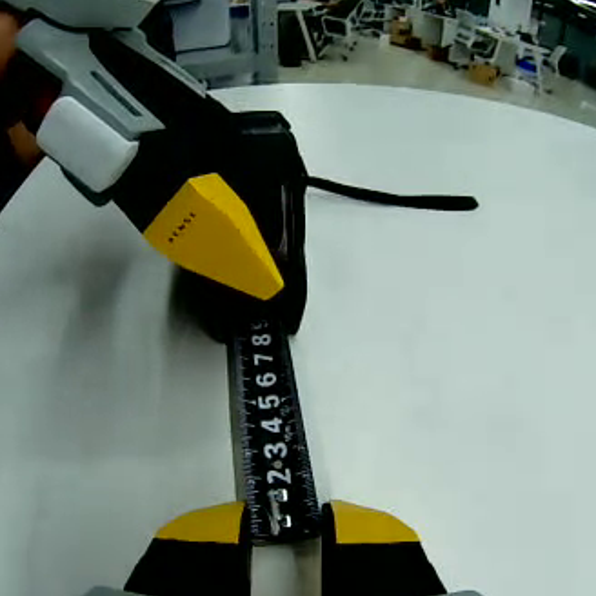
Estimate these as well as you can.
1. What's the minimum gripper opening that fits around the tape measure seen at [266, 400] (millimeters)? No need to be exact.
23 mm
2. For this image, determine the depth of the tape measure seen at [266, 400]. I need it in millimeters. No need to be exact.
139 mm
